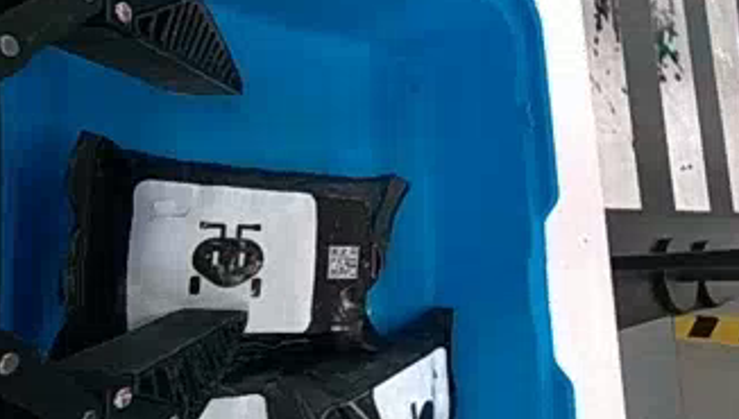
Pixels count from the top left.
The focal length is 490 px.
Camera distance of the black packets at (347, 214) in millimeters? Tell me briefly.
Around 220 mm.
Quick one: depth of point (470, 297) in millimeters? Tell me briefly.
262 mm from the camera.
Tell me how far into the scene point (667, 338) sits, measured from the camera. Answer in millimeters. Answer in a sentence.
I'd estimate 1942 mm.
